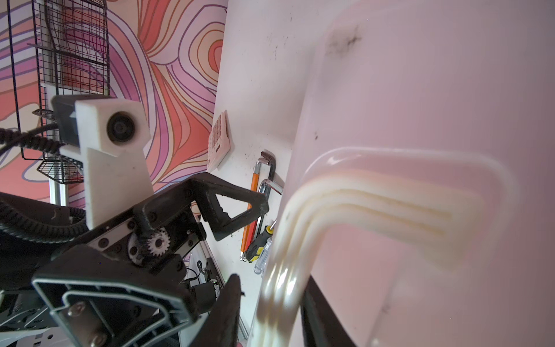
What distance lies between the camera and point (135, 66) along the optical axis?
53.8 centimetres

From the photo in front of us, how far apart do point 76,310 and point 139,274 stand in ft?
0.143

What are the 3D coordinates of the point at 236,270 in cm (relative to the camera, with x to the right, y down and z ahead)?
(-6.7, 20.5, 43.8)

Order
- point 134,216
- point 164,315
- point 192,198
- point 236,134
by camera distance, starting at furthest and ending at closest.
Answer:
point 236,134
point 192,198
point 134,216
point 164,315

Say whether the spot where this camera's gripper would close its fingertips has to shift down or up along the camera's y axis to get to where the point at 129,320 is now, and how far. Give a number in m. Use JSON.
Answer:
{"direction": "down", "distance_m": 0.030}

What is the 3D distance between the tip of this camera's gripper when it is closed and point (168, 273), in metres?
0.101

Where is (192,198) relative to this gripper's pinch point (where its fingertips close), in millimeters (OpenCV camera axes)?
(-71, -27, 95)

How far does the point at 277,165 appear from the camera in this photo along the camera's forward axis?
330 mm

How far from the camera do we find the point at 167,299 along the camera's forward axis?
0.279 ft

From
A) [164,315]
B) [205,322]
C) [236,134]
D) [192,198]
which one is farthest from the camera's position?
[236,134]

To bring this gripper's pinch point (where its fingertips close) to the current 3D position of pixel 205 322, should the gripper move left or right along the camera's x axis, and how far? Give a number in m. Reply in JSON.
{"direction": "left", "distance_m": 0.019}

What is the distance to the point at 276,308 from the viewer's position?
89 millimetres

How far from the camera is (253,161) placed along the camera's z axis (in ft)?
1.301

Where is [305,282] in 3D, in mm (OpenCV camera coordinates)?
(18, 47, 89)

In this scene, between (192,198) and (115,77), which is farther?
(115,77)

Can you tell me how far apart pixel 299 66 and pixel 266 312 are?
11.72 inches

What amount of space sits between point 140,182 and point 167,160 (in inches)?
21.19

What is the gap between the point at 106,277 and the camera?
0.092 m

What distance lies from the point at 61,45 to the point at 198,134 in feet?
1.173

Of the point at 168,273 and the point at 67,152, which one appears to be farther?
the point at 168,273

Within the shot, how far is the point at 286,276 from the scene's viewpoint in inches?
3.59

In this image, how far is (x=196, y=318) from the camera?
0.088 m

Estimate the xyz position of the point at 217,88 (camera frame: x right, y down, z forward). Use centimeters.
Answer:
(-16.7, -27.2, 66.4)

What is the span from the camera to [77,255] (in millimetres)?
103

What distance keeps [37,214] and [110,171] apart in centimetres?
8.1

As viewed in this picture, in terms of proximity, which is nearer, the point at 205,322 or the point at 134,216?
the point at 205,322

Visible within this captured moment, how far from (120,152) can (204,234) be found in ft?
0.366
